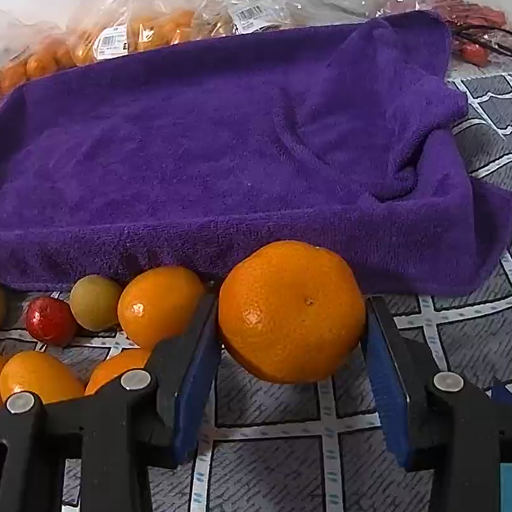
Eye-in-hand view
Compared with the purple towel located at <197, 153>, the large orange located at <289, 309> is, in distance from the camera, closer.
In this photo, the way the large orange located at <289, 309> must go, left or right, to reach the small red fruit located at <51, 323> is left.
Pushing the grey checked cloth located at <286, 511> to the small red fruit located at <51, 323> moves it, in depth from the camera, farther
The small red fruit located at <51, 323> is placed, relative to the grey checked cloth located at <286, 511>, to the left in this shot.
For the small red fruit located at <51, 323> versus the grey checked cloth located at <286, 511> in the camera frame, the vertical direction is up.
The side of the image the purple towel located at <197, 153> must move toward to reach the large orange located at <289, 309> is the right.
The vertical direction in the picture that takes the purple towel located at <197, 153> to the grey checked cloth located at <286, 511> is down.
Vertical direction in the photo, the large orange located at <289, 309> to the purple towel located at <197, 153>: up.
